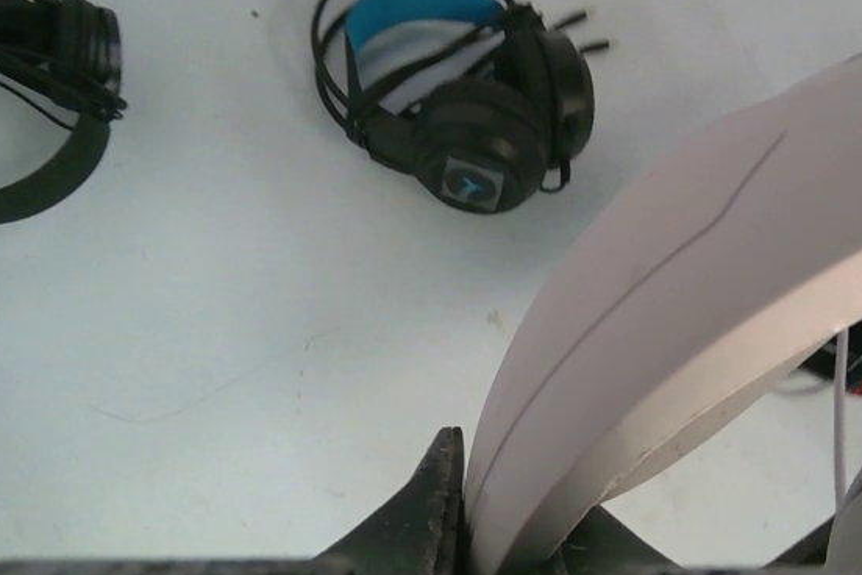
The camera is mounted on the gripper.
sensor-to-blue headband at (394, 13) distance: 0.523 m
the earcup at (477, 135) width, estimated: 0.090 m
the small all-black headphones at (22, 30) z distance from camera: 0.412 m
lens-to-earcup at (477, 135) distance: 0.439 m
